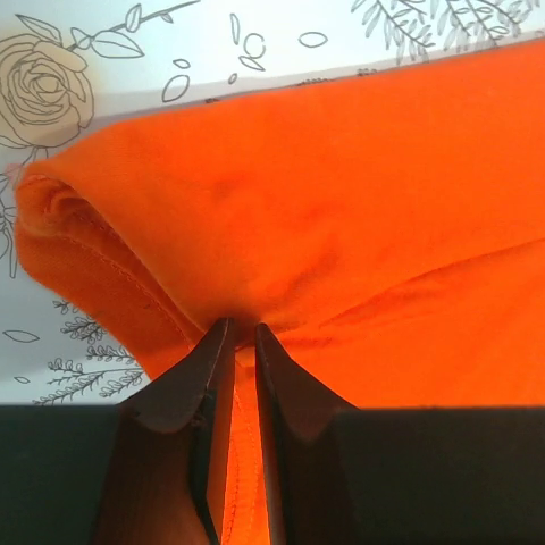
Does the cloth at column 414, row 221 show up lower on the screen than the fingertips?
No.
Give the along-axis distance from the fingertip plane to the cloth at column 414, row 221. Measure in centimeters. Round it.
3 centimeters more.
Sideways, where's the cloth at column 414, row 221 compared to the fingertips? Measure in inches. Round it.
2 inches right to line up with the cloth at column 414, row 221.
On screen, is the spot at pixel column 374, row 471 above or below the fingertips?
The spot at pixel column 374, row 471 appears below the fingertips in the image.
